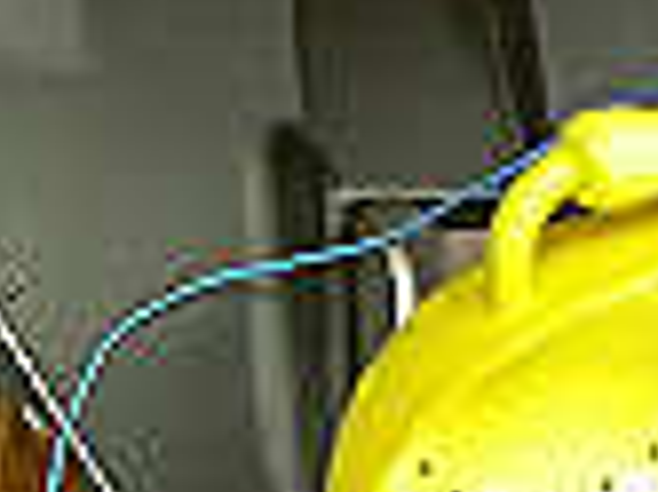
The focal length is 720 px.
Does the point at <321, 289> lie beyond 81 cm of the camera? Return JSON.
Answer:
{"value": false}
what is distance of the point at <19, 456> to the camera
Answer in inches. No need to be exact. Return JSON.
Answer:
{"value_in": 26}
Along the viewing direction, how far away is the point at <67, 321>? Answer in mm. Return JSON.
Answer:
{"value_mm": 383}
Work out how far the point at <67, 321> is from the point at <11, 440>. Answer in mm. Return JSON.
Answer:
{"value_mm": 342}
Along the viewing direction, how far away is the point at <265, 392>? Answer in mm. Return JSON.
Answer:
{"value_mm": 416}
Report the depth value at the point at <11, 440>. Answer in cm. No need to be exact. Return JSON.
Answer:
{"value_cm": 65}
